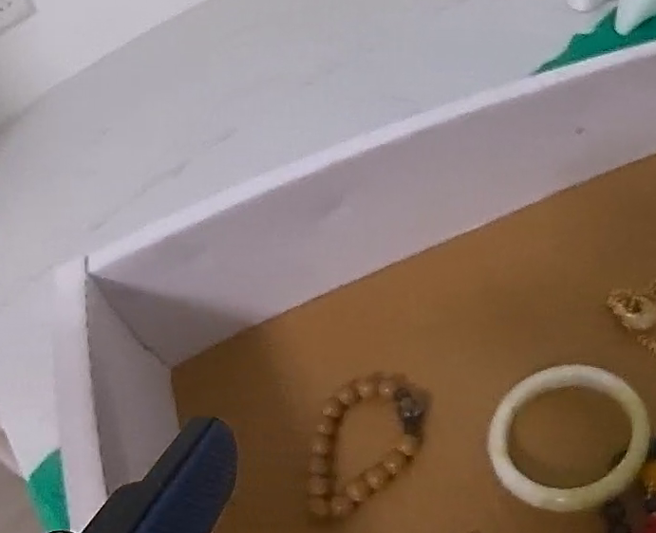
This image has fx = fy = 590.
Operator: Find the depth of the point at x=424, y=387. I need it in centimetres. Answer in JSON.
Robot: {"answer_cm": 29.4}
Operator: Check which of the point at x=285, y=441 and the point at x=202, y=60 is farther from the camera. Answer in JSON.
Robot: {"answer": "point at x=202, y=60"}
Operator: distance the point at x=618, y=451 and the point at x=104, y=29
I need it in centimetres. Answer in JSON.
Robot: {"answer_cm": 77.6}
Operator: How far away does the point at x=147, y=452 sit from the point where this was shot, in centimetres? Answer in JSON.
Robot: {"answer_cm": 24.9}
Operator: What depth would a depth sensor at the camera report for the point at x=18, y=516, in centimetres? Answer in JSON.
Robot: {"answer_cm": 102.3}
